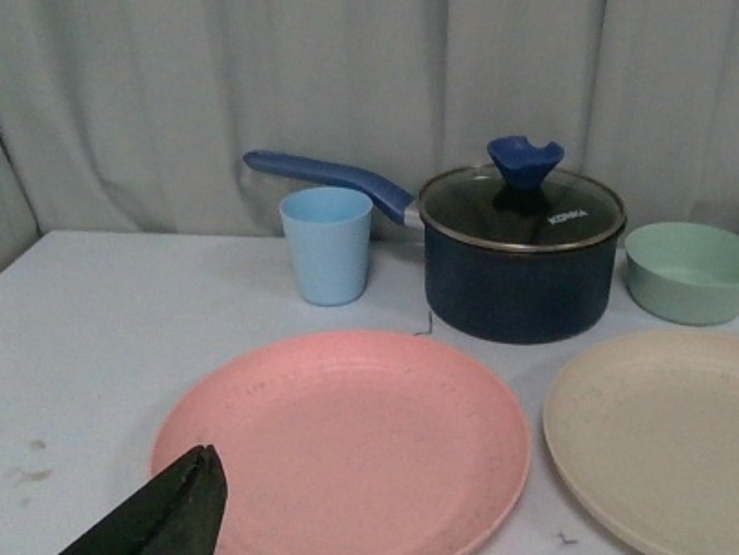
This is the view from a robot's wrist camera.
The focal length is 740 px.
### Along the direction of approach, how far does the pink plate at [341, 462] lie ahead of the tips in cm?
26.9 cm

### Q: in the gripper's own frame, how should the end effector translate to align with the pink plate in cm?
left 7.0 cm and down 24.8 cm

